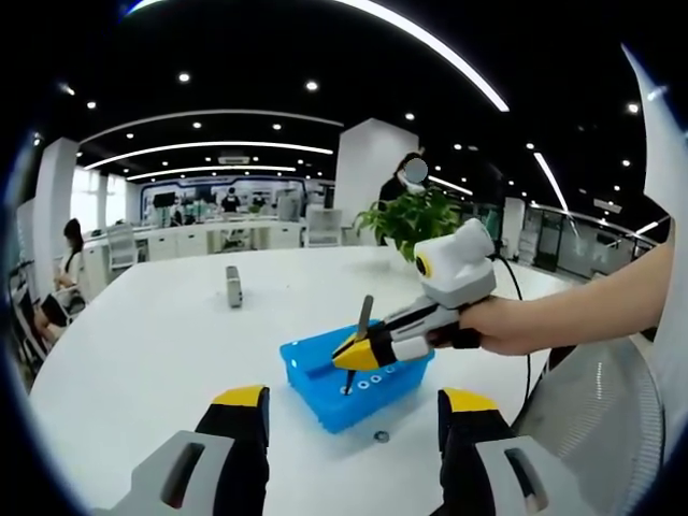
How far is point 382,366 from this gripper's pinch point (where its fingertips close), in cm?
9.7

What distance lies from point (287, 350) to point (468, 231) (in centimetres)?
23.7

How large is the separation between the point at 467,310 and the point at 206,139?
533.2cm

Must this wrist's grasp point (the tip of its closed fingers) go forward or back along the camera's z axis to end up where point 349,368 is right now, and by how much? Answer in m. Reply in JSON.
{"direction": "forward", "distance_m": 0.100}

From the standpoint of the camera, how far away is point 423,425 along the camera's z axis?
8.41 inches

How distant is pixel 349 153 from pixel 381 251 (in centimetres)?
297.9

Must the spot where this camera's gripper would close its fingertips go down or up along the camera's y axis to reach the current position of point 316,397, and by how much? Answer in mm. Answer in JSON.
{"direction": "down", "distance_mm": 51}

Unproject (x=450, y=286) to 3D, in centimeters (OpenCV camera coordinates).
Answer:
(8.2, 0.5, 18.6)

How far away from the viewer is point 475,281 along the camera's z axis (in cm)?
18.2

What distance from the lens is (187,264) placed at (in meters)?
0.73

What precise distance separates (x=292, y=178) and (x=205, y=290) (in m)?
5.11

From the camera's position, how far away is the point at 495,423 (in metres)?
0.07

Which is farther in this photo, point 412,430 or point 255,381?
point 255,381

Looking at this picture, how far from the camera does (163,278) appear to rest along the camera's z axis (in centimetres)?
55.8

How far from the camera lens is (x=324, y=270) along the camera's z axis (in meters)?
0.79

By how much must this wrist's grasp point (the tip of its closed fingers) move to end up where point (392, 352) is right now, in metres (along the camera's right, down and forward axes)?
(0.030, 0.008, 0.086)

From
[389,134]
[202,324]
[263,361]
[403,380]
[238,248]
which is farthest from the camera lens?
[238,248]

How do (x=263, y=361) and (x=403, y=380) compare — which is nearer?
(x=403, y=380)

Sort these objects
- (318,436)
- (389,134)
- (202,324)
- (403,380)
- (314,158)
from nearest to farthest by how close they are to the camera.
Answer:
(318,436)
(403,380)
(202,324)
(389,134)
(314,158)

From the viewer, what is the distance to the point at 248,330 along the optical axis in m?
0.37

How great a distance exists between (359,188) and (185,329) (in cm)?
334.2

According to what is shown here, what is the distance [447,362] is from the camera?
332 mm

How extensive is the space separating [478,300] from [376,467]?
18.7cm

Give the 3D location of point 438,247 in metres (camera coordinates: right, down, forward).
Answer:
(0.074, -0.030, 0.197)

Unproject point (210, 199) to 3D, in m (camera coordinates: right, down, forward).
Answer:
(-3.473, -1.920, 4.307)

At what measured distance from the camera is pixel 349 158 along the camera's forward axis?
3430 mm

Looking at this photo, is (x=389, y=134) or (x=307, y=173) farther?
(x=307, y=173)
